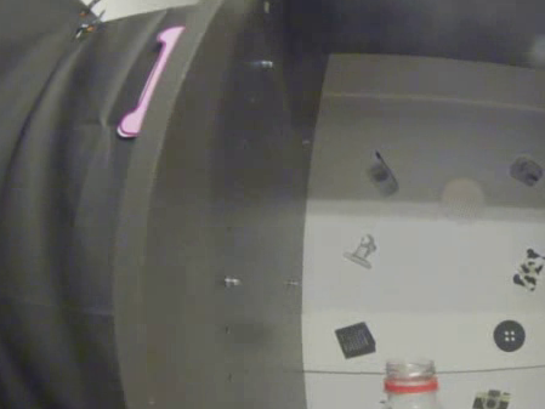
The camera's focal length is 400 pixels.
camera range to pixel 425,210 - 39 centimeters
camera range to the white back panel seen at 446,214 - 38 centimeters
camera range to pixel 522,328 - 32 centimeters
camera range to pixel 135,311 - 16 centimeters
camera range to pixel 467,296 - 35 centimeters
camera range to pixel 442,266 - 36 centimeters
